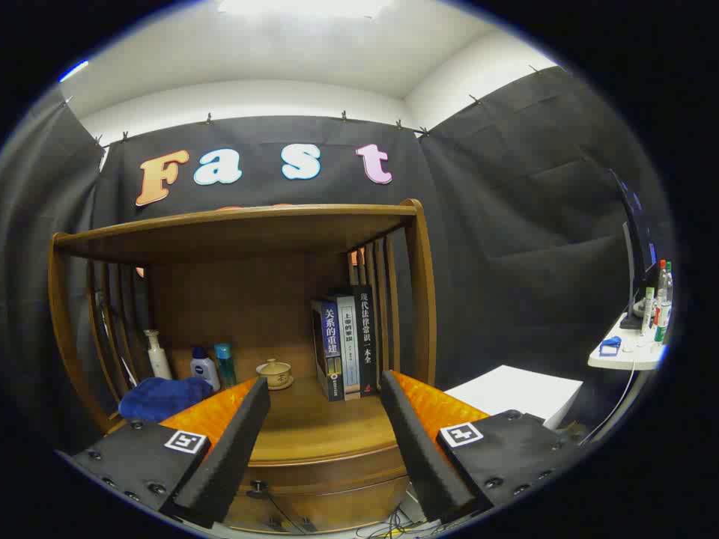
Operator: Is the pale slim vase at [158, 355] less than 8 in out from the lens? Return JSON.
Robot: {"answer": false}
Operator: Is the wooden cabinet at [428, 299] less than 22 in out from the lens? Return JSON.
Robot: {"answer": true}
Operator: Is the table at [317, 427] less than 9 in out from the lens? Return JSON.
Robot: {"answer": false}
Operator: Is pixel [341, 128] less than 30 in out from the lens? Return JSON.
Robot: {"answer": false}
Operator: Is the teal bottle at [225, 364] less than 10 in out from the lens? Return JSON.
Robot: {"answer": false}
Operator: Is pixel [237, 318] less than 10 in out from the lens? Return JSON.
Robot: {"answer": false}
